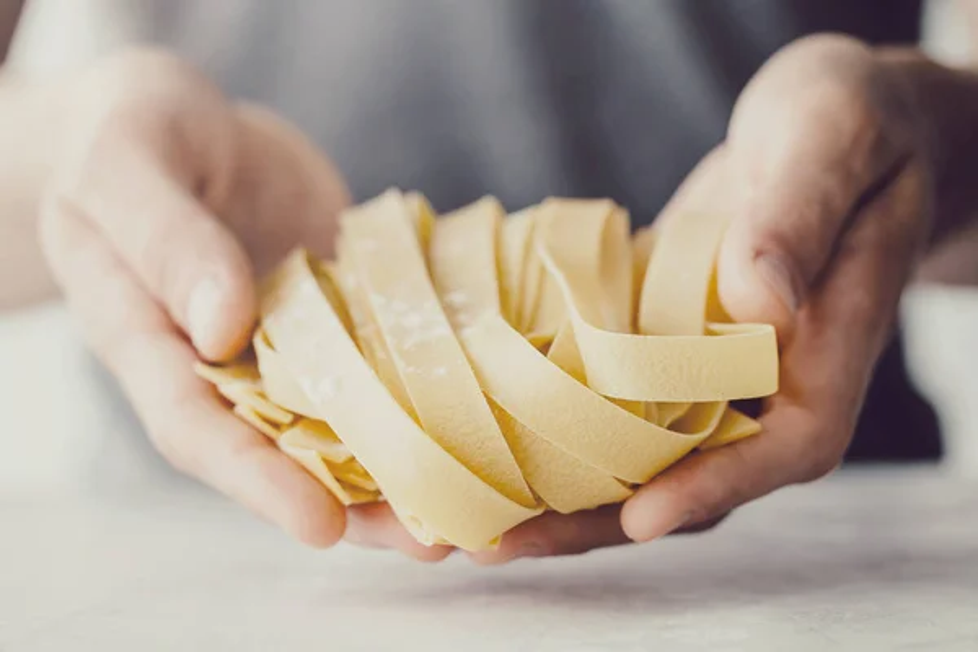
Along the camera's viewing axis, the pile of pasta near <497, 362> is 0.433 m out.
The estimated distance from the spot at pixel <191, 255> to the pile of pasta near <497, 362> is 0.094 m.
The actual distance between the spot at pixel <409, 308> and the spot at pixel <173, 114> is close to 0.130 m.
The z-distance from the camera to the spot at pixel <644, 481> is 0.435 m.
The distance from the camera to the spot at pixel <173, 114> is 0.543 m.
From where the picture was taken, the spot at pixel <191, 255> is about 0.474 m away.
